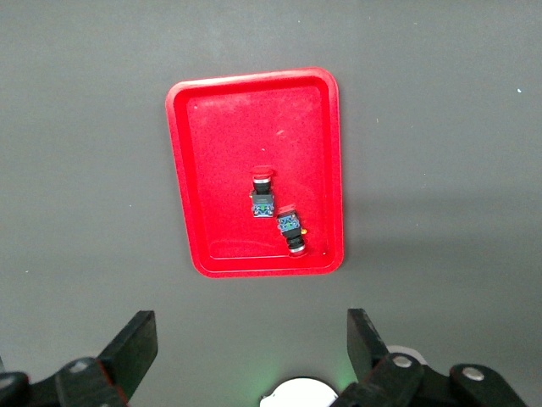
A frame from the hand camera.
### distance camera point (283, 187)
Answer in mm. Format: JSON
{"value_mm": 558}

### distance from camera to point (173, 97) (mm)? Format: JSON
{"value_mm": 512}

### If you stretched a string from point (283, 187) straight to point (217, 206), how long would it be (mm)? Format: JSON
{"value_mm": 122}

